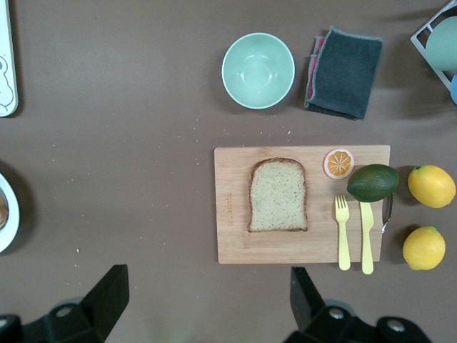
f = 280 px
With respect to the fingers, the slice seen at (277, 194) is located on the right.
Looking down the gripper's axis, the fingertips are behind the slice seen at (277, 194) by 14.0 inches.
